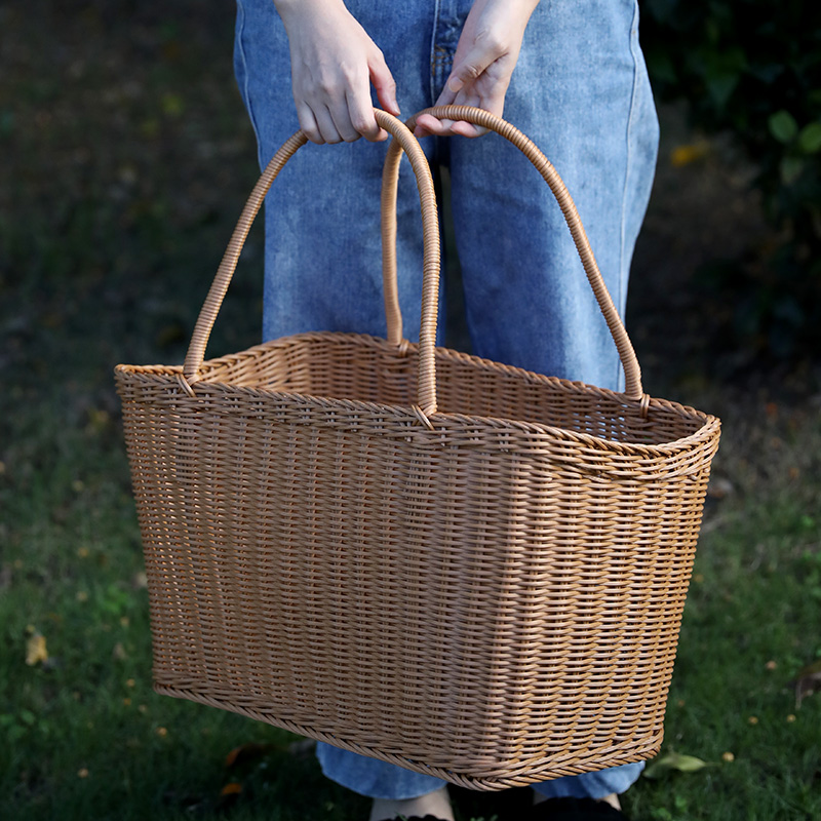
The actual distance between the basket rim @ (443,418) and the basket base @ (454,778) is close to 24.7 cm.
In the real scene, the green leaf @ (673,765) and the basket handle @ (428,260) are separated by 50.6 cm, point to point.
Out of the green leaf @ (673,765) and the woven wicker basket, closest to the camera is the woven wicker basket.
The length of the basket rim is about 40.6 cm.
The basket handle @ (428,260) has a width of 16.9 cm.
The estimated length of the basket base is 34.5 cm.
